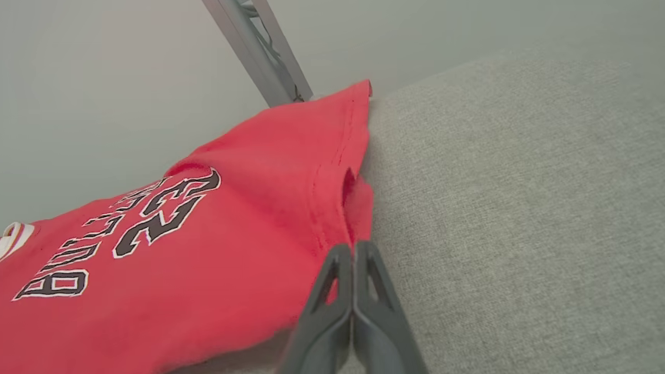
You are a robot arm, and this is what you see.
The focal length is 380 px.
> the depth at the point at x=498, y=322?
0.138 m
> Which one's further back, the point at x=15, y=194 or the pale wall at x=48, y=65?
the point at x=15, y=194
> What's the distance from my viewpoint to the point at x=600, y=199?
0.160 m
> Give me the range from the camera to the point at x=132, y=116.
0.591 m
